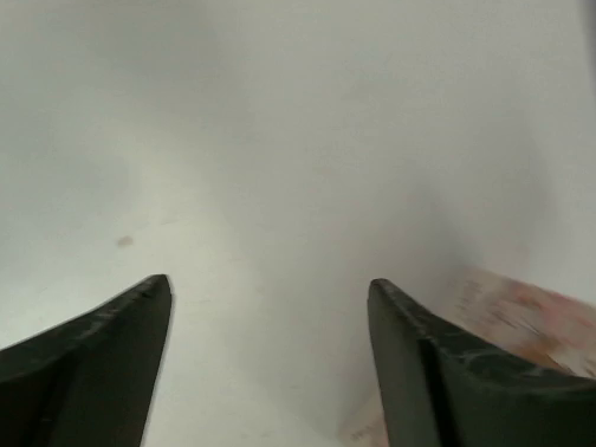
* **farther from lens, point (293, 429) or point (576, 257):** Point (576, 257).
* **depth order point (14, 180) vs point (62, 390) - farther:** Point (14, 180).
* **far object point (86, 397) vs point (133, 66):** Point (133, 66).
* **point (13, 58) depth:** 24.2cm.
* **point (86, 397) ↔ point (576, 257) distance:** 59.2cm.
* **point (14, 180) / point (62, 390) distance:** 21.6cm.
